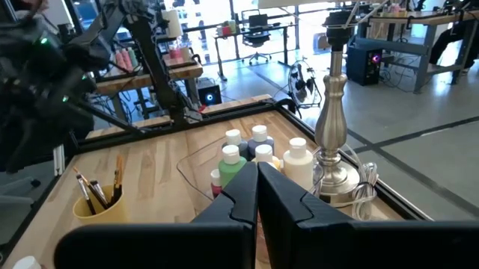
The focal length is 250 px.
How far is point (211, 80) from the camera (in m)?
2.737
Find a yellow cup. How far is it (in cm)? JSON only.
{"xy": [114, 215], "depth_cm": 40.7}
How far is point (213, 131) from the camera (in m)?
0.839
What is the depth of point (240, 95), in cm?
327.3
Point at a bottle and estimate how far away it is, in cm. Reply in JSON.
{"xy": [298, 156], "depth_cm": 39.0}
